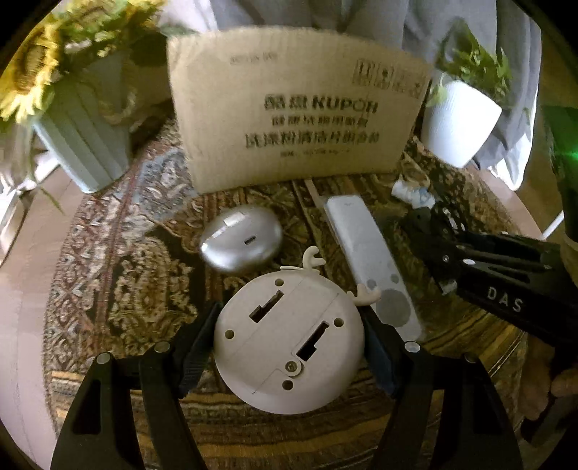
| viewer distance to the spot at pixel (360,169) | 23 cm. |
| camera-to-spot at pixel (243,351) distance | 8 cm. |
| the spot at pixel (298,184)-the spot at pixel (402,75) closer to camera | The spot at pixel (402,75). |
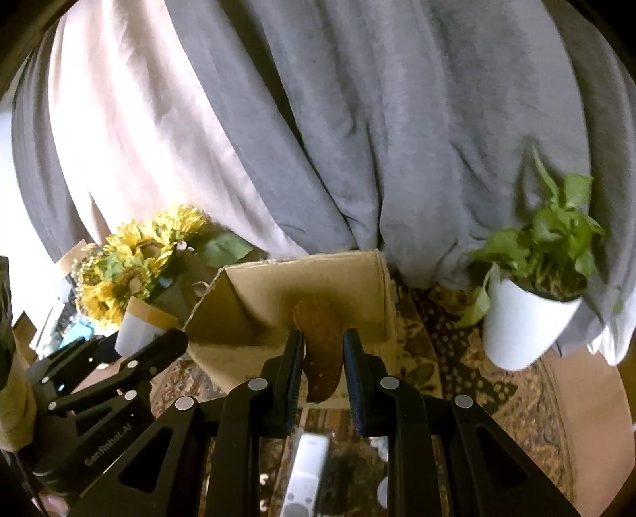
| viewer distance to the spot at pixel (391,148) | 24 cm. |
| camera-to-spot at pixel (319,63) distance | 21 cm. |
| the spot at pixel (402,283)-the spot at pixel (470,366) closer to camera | The spot at pixel (470,366). |
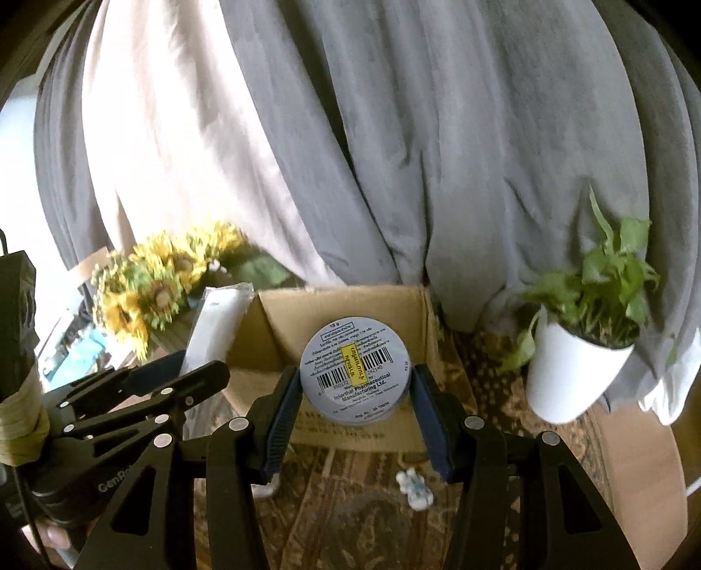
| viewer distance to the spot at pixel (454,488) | 24 cm. |
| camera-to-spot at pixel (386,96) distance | 25 cm. |
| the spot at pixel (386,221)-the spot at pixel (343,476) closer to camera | The spot at pixel (343,476). |
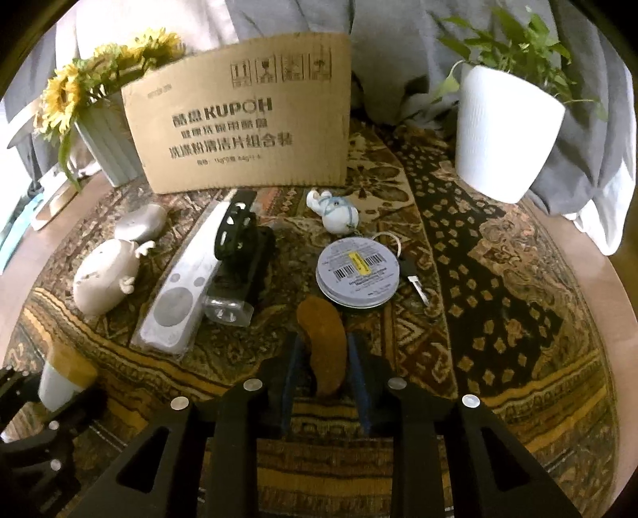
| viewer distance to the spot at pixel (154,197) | 25 cm. |
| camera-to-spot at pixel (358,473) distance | 8 cm. |
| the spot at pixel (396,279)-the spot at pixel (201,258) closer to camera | The spot at pixel (396,279). |
